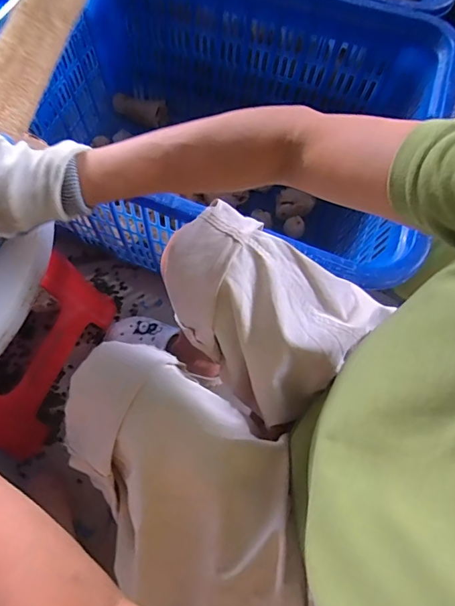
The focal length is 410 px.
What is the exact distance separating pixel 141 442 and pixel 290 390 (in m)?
0.186

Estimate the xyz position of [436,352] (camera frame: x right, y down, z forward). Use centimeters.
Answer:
(12.3, 2.8, 26.4)

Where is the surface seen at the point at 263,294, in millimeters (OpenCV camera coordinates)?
(36, -11, 443)

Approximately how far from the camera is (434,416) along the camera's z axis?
0.261m

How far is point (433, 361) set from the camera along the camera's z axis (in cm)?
26.5

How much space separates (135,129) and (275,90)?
1.402 ft

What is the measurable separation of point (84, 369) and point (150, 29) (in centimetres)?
89.9

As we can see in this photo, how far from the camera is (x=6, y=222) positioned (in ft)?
1.157

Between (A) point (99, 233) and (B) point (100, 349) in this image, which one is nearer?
(B) point (100, 349)

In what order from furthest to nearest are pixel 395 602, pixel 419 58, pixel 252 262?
pixel 419 58
pixel 252 262
pixel 395 602

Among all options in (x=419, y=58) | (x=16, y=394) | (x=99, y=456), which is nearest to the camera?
(x=99, y=456)

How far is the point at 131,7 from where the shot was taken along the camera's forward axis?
89.5cm

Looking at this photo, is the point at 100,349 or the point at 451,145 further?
the point at 100,349

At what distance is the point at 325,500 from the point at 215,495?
120mm

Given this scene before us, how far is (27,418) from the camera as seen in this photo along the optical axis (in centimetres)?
74.4

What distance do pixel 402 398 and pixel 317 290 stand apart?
0.207 meters

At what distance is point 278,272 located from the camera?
45.4 centimetres

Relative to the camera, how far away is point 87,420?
396 mm

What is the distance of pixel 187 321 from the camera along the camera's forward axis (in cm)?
50.9

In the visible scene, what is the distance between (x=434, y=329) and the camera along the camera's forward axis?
269 mm

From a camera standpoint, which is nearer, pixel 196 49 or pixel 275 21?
pixel 275 21

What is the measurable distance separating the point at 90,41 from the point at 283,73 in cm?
47.9

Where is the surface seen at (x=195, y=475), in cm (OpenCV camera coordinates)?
(-3.1, 15.1, 38.1)
